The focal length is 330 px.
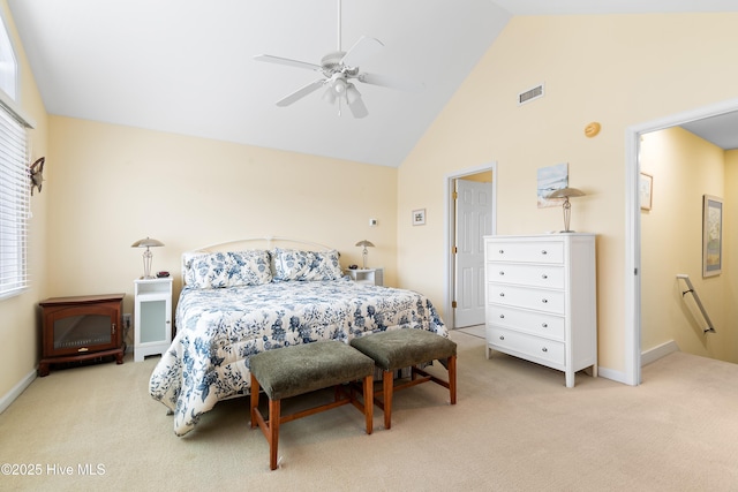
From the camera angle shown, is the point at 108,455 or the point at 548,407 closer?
the point at 108,455

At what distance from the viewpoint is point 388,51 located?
353 cm

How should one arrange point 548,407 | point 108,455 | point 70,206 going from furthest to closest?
point 70,206
point 548,407
point 108,455

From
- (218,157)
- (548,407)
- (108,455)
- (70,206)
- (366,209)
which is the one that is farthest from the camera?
(366,209)

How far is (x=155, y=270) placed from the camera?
3.77 m

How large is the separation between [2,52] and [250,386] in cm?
312

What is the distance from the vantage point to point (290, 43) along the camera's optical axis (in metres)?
3.18

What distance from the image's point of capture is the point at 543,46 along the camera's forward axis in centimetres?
335

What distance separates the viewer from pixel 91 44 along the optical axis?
2.87m

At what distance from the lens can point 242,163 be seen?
14.1 ft

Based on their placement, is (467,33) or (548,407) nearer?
(548,407)

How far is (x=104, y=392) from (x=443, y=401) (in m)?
2.63

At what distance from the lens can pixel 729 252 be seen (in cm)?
429

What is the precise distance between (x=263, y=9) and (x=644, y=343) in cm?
470

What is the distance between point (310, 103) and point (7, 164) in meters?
2.73

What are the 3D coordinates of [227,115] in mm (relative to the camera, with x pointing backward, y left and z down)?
(-3844, 1629, -1503)

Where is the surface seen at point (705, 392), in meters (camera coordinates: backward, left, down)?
(-2.59, -2.62, 1.14)

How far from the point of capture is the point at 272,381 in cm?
173

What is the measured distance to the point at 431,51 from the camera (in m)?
3.70

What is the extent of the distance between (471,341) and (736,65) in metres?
3.23

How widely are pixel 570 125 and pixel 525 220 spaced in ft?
3.24

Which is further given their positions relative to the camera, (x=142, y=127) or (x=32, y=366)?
(x=142, y=127)

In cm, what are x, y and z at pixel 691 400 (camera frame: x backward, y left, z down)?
(-247, -239, 114)
